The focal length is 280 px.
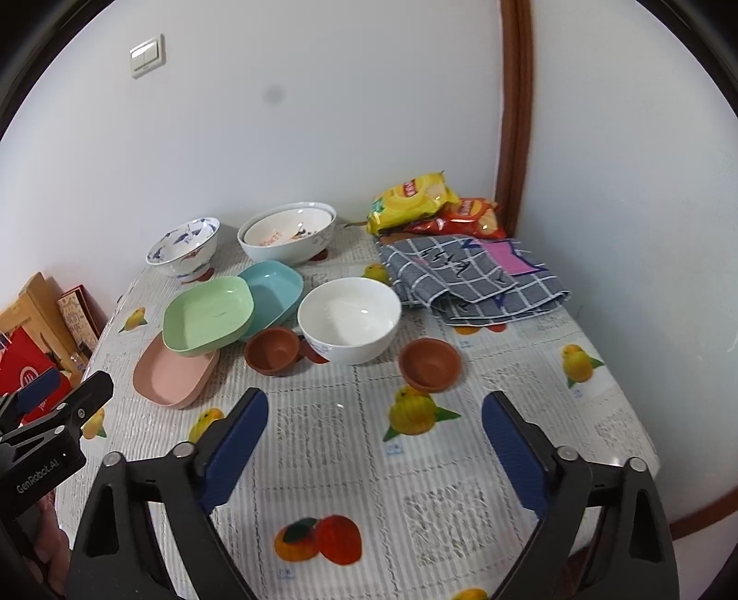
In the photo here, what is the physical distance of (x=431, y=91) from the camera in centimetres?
46.9

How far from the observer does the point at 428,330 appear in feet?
1.248

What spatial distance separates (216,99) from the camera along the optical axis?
39.0 centimetres

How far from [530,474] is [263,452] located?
0.276 meters

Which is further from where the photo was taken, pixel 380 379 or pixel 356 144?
pixel 356 144

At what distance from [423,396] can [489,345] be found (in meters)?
0.120

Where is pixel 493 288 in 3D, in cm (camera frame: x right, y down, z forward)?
(17.7, -3.9, 39.8)

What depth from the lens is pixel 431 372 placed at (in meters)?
0.324

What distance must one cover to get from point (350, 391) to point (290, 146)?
1.651ft

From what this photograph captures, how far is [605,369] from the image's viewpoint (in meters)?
0.306

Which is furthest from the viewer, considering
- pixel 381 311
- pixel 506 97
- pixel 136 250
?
pixel 136 250

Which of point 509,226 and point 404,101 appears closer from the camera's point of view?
point 404,101

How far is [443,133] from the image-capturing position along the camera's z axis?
0.541 metres

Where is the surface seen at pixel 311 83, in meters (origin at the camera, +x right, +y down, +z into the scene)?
(-0.129, -0.466, 0.422)

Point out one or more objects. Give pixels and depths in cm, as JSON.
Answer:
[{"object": "white bowl", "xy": [348, 319], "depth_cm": 38.0}]

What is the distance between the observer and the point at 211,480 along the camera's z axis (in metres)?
0.061

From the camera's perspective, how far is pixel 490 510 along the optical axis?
21.0cm

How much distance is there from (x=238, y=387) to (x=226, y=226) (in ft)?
1.420
